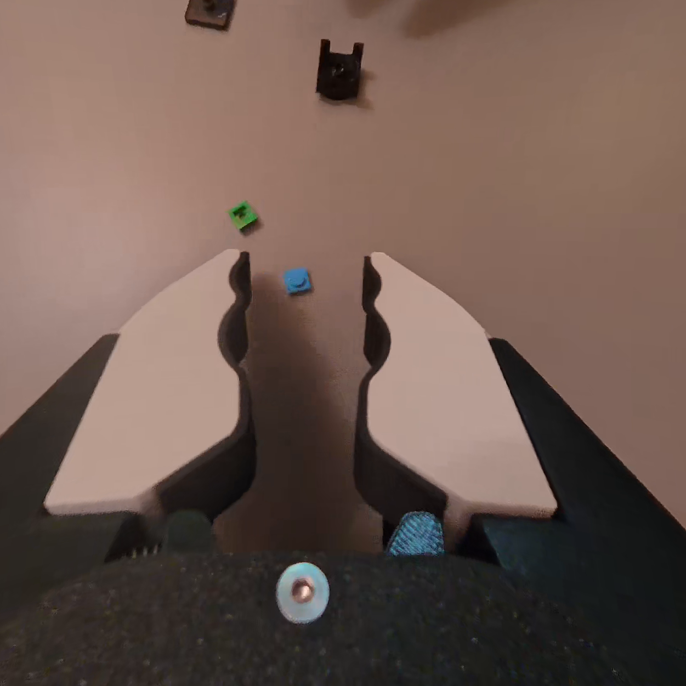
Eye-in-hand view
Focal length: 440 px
Question: Compute the norm of the vector from the dark square plate at (210, 7) to the small blue one-stud plate at (298, 281).
Answer: 115 millimetres

Question: What's the distance to the small blue one-stud plate at (298, 281) from the camera position?
Answer: 148 millimetres

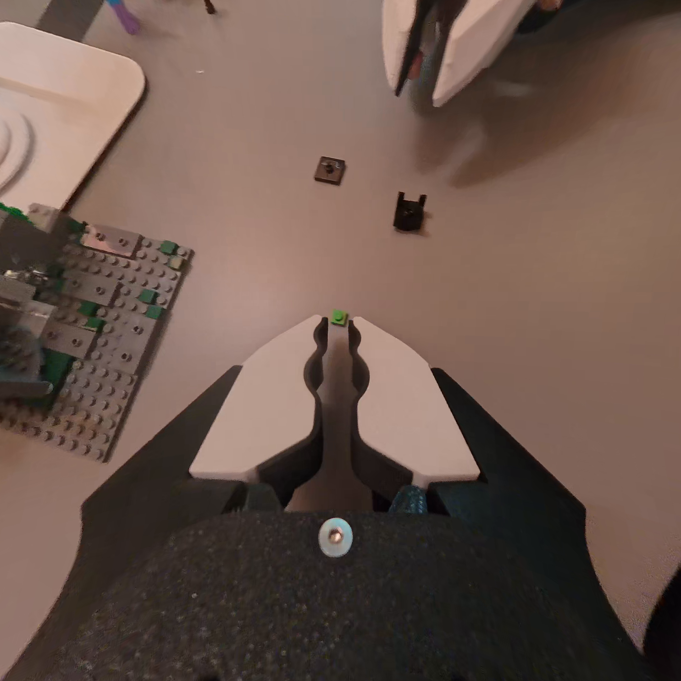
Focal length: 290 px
Question: Compute the norm of the vector from the grey table at (516, 331) to pixel (296, 455).
Answer: 140 millimetres

Question: What's the distance to the grey table at (516, 331) from the camera position?
Answer: 155 millimetres

